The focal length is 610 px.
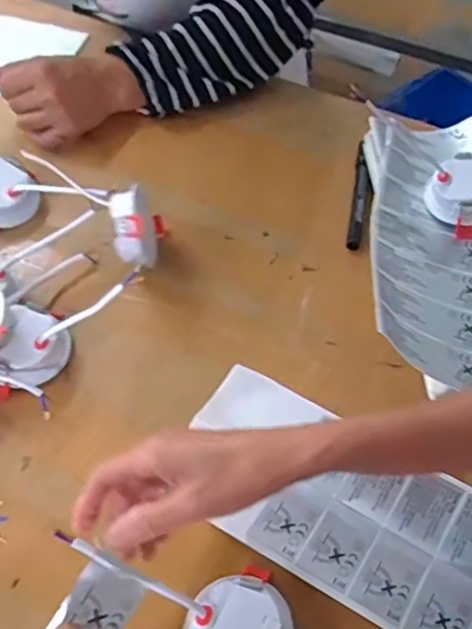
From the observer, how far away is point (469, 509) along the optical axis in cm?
43.6

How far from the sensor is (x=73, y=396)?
1.668 ft

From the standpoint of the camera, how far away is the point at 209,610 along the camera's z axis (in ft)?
1.26

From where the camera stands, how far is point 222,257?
0.59m

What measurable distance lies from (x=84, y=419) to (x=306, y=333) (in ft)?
0.66

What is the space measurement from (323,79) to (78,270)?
1982mm

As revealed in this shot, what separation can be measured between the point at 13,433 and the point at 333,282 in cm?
30.6

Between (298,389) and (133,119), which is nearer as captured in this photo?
(298,389)

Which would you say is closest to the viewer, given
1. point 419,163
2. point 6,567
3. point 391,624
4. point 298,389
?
point 391,624

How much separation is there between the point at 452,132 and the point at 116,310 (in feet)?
1.28

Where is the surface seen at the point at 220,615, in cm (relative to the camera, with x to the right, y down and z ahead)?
(-1.0, 19.9, 38.3)

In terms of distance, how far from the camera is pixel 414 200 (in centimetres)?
58.6

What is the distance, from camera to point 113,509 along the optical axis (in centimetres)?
38.5

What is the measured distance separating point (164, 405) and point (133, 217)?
159mm

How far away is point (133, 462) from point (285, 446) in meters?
0.09

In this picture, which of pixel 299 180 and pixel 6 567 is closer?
pixel 6 567

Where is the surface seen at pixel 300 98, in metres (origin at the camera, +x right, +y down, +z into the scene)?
(0.074, -0.236, 0.700)

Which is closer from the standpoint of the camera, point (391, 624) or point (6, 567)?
point (391, 624)

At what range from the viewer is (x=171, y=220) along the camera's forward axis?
0.62m

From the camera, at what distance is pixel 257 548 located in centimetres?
42.8

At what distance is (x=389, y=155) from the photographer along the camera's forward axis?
60.0 centimetres

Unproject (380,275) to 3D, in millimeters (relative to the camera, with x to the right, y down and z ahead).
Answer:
(121, -31, 503)

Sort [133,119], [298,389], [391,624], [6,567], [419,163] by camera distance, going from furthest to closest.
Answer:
1. [133,119]
2. [419,163]
3. [298,389]
4. [6,567]
5. [391,624]
